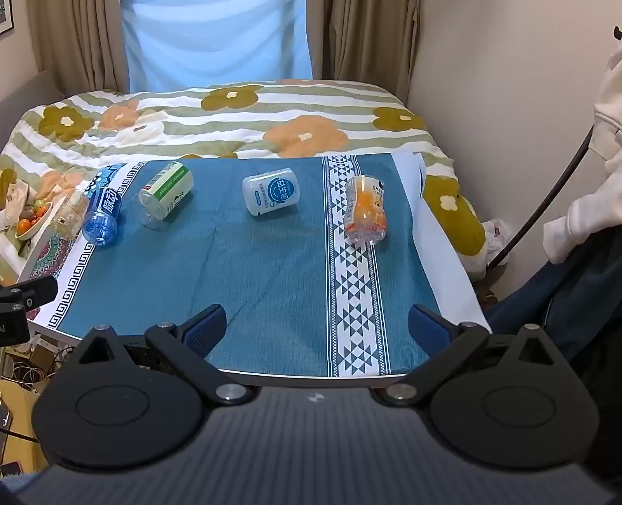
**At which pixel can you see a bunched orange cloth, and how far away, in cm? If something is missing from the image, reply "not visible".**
not visible

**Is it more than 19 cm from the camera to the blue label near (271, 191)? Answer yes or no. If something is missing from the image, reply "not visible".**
yes

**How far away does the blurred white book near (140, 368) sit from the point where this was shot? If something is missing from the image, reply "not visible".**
not visible

